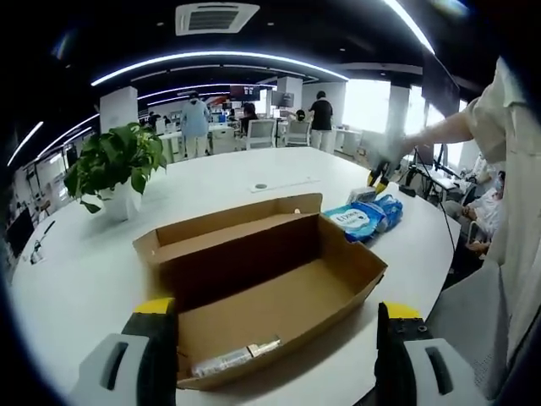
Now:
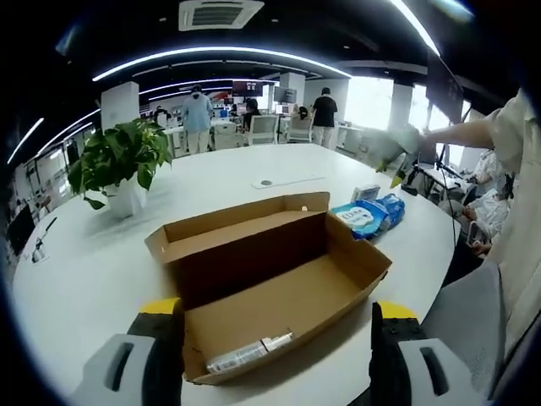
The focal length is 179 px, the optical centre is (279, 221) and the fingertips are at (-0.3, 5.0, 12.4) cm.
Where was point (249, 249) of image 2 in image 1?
[240, 251]
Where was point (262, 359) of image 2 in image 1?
[248, 365]
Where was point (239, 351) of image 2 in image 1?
[225, 356]
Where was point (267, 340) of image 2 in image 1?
[253, 346]
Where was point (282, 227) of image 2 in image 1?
[272, 229]
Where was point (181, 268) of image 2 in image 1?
[173, 270]
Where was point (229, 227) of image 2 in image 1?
[222, 230]
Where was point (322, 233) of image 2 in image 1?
[315, 236]
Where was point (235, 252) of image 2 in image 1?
[226, 254]
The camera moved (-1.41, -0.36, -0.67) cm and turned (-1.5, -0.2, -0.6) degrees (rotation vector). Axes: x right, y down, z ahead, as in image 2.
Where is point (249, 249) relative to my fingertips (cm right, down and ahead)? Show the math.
Match in image 1: (240, 251)
Lens distortion: small
Corrected for the turn = (240, 251) rotated by (1.5, 0.2, 0.6) degrees = (241, 246)
Parallax in x = 241 - 249 = -8 px, too small to triangulate
Estimated depth ≈ 26.3 cm
Right of the camera = (x - centre x) · depth / focal length = (249 - 279) · 26.3 / 179 = -4.4 cm
Down from the camera = (y - centre y) · depth / focal length = (249 - 221) · 26.3 / 179 = 4.1 cm
Offset = (right, down, depth) - fingertips = (-4.4, 4.1, 26.3) - (-0.3, 5.0, 12.4) = (-4.1, -0.9, 13.9) cm
Between the fingers? no
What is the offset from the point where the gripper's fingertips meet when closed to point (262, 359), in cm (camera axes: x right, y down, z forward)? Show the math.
Match in image 1: (248, 365)
Lens distortion: too large to triangulate
Estimated depth ≈ 13.4 cm
Right of the camera ≈ -1.6 cm
Down from the camera ≈ 13.2 cm
Offset = (right, down, depth) - fingertips = (-1.6, 13.2, 13.4) - (-0.3, 5.0, 12.4) = (-1.3, 8.2, 1.0) cm
Between the fingers? no
